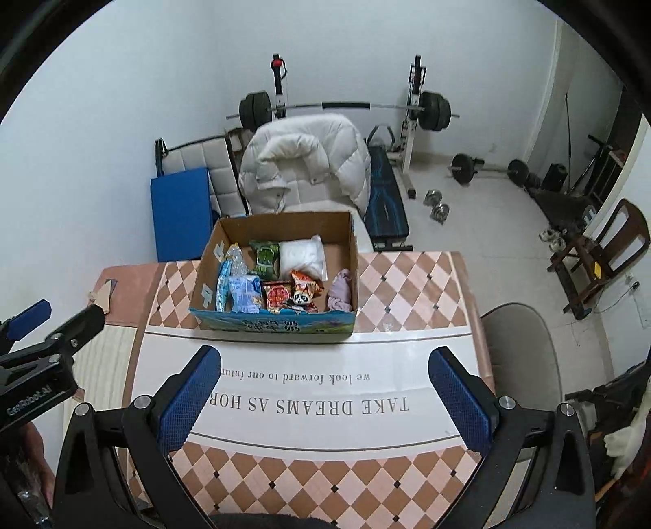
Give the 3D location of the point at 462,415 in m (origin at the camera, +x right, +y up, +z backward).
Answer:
(0.052, -0.052, -0.073)

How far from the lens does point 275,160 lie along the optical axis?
990mm

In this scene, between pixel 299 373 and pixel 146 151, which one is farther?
pixel 146 151

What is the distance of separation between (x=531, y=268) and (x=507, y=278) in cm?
33.5

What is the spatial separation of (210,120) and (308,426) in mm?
1854

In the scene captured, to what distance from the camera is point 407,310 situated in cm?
55.2

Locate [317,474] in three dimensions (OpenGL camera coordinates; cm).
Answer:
(-1.3, -37.4, -36.6)

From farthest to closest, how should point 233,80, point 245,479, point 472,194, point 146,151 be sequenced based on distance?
point 472,194 → point 233,80 → point 146,151 → point 245,479

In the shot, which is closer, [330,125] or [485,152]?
[330,125]

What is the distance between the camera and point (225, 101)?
1.54 m

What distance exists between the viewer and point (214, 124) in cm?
145.3

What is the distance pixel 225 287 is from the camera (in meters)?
0.57

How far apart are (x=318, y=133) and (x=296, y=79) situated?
3.476 feet

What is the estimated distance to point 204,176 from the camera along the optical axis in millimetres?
995

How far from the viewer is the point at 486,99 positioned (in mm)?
1495

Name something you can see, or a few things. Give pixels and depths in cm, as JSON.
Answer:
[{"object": "white bag", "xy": [303, 256], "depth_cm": 56.4}, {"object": "light blue pack", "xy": [244, 291], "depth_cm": 52.4}, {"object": "cardboard box", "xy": [353, 248], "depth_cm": 54.2}, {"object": "mauve cloth", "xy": [341, 291], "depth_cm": 52.7}]

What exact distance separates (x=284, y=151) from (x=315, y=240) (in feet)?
1.91

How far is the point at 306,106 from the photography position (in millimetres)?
1501
